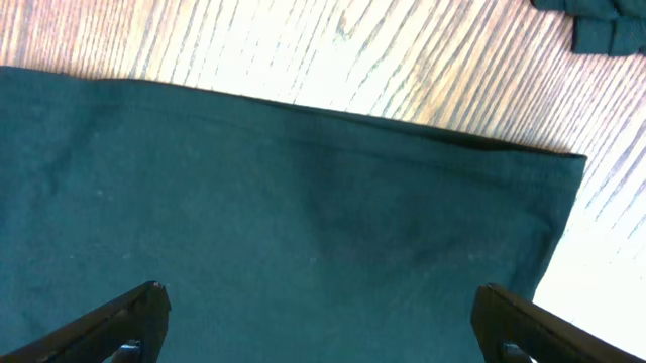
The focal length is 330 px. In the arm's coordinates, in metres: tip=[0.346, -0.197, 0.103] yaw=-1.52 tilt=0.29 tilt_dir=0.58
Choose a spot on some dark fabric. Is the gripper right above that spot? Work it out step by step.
Dark fabric: pixel (321, 223)
Spot straight below the gripper: (348, 206)
Gap right in the image ≈ -0.017 m
Gap up in the image ≈ -0.011 m
Image right, in the arm's axes = (cos(yaw), sin(yaw)) = (cos(-1.52), sin(-1.52)) = (0.051, -0.999)
Image up, in the arm's axes = (-sin(yaw), cos(yaw)) = (0.999, 0.051)
Move = gap right · image right + gap up · image up = -0.017 · (0.051, -0.999) + (-0.011) · (0.999, 0.051) = (-0.012, 0.016) m
Goal = tip + move = (0.346, -0.197) + (-0.012, 0.016) = (0.334, -0.181) m
Distance to move = √((-0.012)² + 0.016²) = 0.02000 m
Lined up (within 0.02 m)? 0.02000 ≥ 0.02, so no
